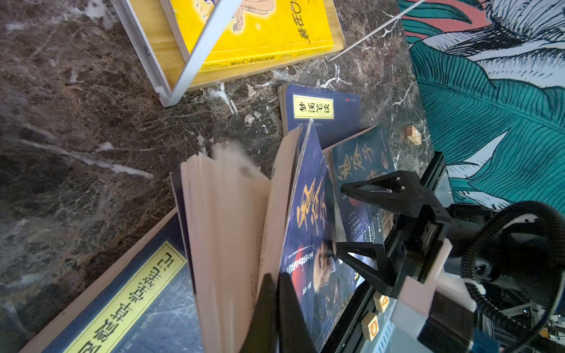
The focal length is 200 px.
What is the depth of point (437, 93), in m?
0.643
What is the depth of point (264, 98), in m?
0.269
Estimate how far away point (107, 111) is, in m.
0.171
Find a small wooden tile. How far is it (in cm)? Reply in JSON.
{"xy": [413, 134], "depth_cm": 53.0}
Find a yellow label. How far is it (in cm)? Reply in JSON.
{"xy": [106, 329], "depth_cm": 14.5}
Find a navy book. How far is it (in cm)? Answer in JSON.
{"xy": [330, 107], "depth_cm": 33.1}
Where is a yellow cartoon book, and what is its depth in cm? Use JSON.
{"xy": [273, 30], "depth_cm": 21.6}
